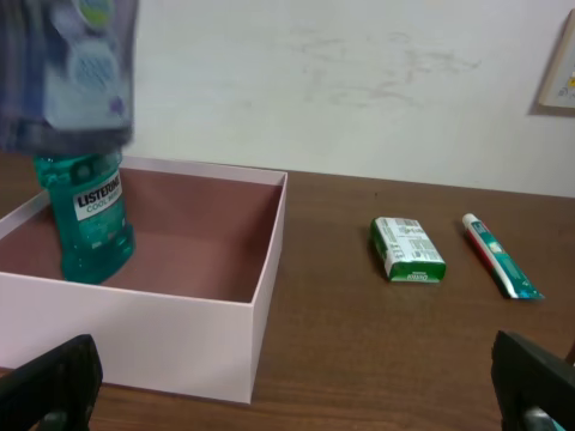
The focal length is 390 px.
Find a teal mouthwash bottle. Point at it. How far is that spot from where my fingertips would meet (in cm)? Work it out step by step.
Where the fingertips would meet: pixel (285, 357), depth ≈ 9.5 cm
Teal mouthwash bottle: pixel (80, 181), depth ≈ 29.9 cm
Forward = object depth - fingertip depth = 29.9 - 9.5 = 20.4 cm
Right of the fingertips ≈ -15.9 cm
Down from the fingertips ≈ -6.0 cm
Total distance = √(forward² + right² + down²) = √(20.4² + (-15.9)² + (-6.0)²) = 26.6 cm
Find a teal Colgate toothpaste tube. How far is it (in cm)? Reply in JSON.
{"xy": [514, 283], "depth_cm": 39.3}
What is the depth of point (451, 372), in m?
0.302
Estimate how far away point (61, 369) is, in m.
0.080
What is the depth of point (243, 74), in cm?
56.2
